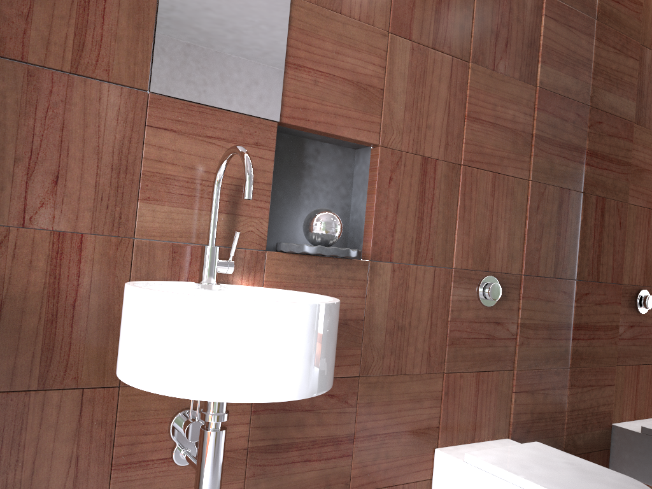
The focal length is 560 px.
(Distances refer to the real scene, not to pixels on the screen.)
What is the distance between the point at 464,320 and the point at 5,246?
1257 millimetres

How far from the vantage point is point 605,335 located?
6.33 ft

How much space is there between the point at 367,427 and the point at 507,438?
0.59m

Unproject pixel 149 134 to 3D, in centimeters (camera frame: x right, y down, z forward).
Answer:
(-38, -24, 122)

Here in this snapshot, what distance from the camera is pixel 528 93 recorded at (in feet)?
6.17

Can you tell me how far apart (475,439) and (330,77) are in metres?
1.19

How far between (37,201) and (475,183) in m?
1.22

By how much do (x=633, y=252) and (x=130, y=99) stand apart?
63.8 inches

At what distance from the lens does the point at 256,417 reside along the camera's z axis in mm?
1375

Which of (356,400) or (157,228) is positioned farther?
(356,400)

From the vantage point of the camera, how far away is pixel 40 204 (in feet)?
3.65

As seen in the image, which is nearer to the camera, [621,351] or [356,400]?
[356,400]

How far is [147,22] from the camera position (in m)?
1.21

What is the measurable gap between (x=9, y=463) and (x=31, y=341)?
24 cm

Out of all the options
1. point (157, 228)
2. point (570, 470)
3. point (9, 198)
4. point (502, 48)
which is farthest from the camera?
point (502, 48)

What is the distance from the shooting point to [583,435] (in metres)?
1.96

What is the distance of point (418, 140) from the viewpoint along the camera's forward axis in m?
1.63

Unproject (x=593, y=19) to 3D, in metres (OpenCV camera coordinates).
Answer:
(0.97, -0.82, 2.05)

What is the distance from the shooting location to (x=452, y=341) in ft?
5.64

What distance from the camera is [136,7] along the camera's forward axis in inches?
47.3

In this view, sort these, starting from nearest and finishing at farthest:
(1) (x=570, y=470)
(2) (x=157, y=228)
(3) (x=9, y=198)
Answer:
(3) (x=9, y=198) → (2) (x=157, y=228) → (1) (x=570, y=470)

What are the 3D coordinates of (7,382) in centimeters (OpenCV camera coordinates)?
(-61, 27, 109)

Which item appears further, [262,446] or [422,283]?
[422,283]
